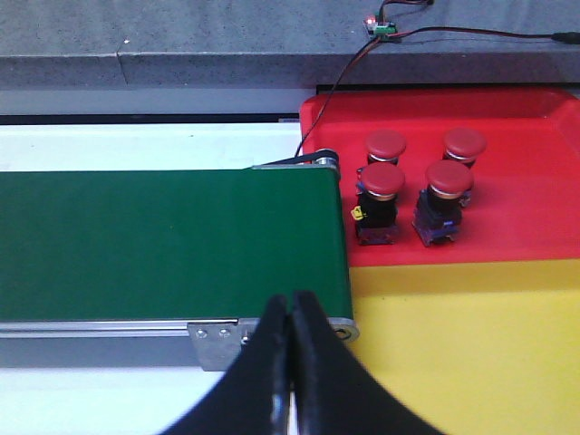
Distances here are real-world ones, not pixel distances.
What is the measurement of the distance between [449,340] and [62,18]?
55.9 centimetres

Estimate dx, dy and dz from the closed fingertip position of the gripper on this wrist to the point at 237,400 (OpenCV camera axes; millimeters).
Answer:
(-11, -2, -48)

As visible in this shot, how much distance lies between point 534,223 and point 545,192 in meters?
0.05

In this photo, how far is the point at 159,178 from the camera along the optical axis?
38.8 centimetres

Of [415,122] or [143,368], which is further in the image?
[415,122]

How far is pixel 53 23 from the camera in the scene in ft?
1.78

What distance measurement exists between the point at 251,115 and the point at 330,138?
0.351 ft

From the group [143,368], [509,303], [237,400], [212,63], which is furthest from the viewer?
[212,63]

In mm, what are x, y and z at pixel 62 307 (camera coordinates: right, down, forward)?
(-151, 68, 304)

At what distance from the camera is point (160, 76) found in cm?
50.6

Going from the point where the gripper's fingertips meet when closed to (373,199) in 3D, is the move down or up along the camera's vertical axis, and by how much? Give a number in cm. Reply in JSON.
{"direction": "up", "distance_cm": 3.8}

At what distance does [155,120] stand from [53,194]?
21.6 cm

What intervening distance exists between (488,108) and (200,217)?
0.38 metres

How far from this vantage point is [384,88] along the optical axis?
21.01 inches

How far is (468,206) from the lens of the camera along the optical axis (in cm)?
44.9

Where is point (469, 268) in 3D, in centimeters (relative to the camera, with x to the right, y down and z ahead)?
(15.0, 5.0, 36.7)

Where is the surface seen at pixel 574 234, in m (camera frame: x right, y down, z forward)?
(0.268, 0.025, 0.421)

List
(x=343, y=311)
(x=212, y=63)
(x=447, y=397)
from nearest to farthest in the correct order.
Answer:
(x=343, y=311)
(x=447, y=397)
(x=212, y=63)

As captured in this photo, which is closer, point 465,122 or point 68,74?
point 68,74

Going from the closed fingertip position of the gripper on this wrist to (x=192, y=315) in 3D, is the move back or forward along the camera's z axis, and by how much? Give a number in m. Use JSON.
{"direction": "forward", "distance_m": 0.182}

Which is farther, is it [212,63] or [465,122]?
[465,122]

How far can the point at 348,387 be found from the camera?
0.07m

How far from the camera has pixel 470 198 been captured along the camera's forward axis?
1.500 feet

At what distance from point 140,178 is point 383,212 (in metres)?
0.21

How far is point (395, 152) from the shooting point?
39.7 cm

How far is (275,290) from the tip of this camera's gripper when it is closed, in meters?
0.20

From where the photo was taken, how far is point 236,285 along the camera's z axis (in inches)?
12.34
